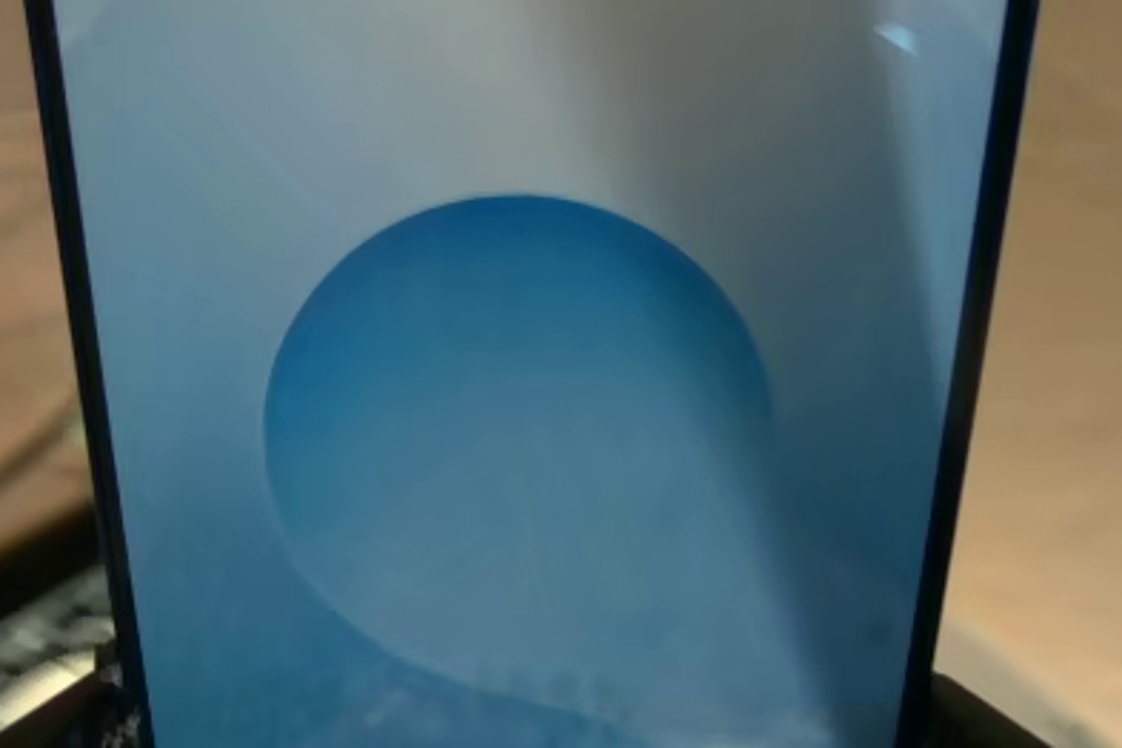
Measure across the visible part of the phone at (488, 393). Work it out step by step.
Real size ≈ 7.3 cm
Opposite edges: (84, 393), (972, 393)
Size in the image = 972 − 84 = 888 px
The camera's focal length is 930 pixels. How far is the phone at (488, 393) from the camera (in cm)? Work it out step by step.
Depth = focal length × real size / size in the image = 930 × 7.3 / 888 = 7.6 cm
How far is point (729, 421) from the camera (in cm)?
7.5
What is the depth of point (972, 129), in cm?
6.9
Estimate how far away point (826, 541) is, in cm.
7.8
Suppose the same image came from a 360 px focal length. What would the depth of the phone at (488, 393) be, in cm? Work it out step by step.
Depth = focal length × real size / size in the image = 360 × 7.3 / 888 = 3.0 cm
